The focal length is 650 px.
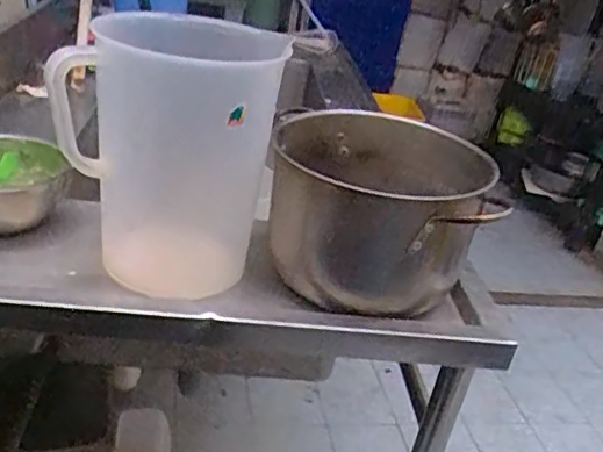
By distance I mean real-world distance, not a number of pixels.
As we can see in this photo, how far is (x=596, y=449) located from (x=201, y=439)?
108.1cm

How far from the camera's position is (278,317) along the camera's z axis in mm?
674

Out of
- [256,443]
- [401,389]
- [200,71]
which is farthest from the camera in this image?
[401,389]

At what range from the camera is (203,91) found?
0.607 m

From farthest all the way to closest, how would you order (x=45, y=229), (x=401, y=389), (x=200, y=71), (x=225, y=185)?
(x=401, y=389) → (x=45, y=229) → (x=225, y=185) → (x=200, y=71)

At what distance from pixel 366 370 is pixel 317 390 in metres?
0.158

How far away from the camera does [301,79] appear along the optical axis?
177.7 centimetres

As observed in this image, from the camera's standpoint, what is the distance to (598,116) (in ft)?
8.623

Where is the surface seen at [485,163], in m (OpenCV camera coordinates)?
(0.218, -0.074, 0.777)

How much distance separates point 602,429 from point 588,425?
3.7 cm

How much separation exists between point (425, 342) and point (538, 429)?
4.330 ft

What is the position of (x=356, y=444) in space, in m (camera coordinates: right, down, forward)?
(0.144, 0.575, 1.710)

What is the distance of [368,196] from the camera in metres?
0.638

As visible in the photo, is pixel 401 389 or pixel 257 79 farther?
pixel 401 389

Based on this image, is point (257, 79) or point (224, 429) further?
point (224, 429)

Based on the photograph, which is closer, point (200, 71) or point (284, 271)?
point (200, 71)

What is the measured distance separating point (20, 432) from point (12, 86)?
0.705 m

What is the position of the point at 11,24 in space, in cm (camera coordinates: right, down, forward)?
(-54.0, -37.4, 121.4)

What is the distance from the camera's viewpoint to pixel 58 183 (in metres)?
0.826

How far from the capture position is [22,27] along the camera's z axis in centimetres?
121.4

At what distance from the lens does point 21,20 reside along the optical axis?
3.988ft

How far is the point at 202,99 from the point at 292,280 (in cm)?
24.7

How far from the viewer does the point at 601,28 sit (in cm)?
261.7
